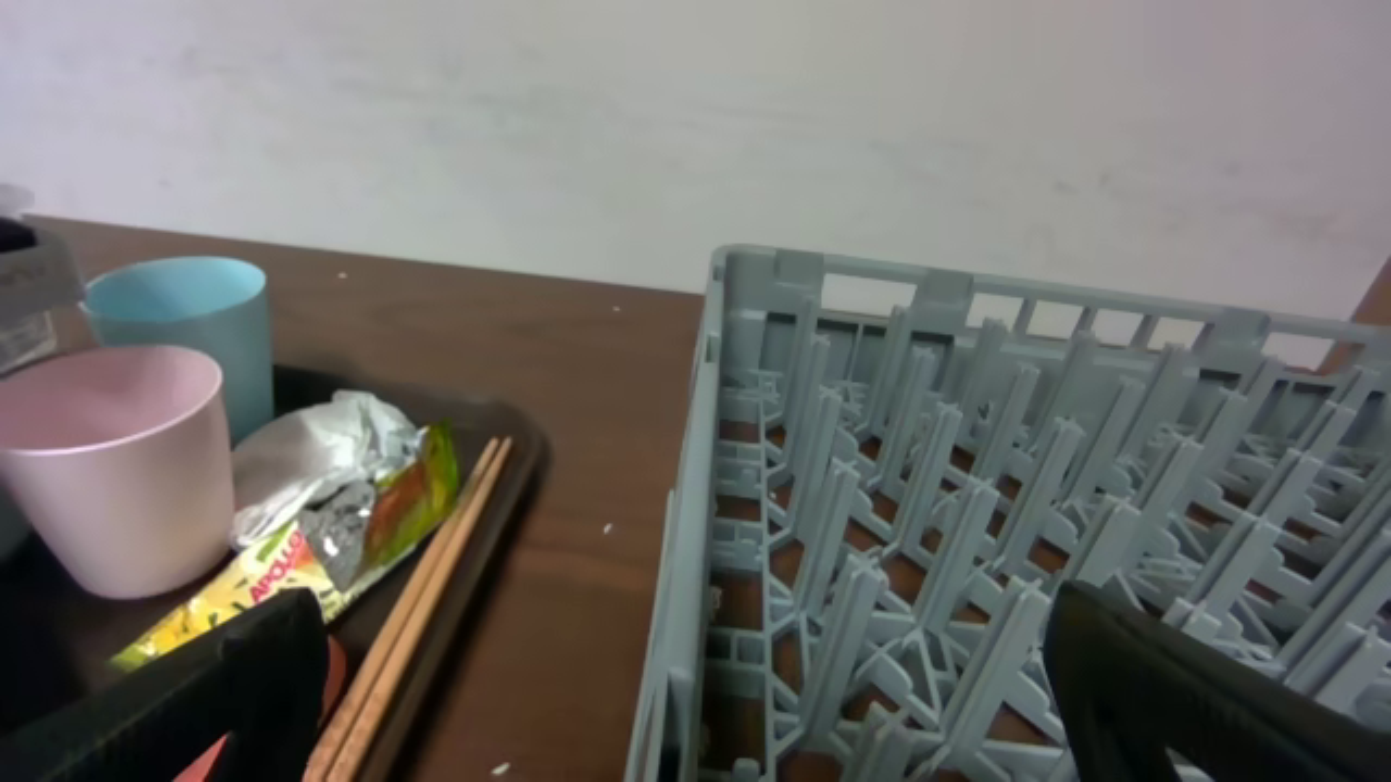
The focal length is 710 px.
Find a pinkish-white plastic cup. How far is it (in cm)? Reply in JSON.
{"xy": [114, 420], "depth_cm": 28.2}
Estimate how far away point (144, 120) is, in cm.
56.8
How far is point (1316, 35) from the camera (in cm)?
49.5
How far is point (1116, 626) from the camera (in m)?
0.077
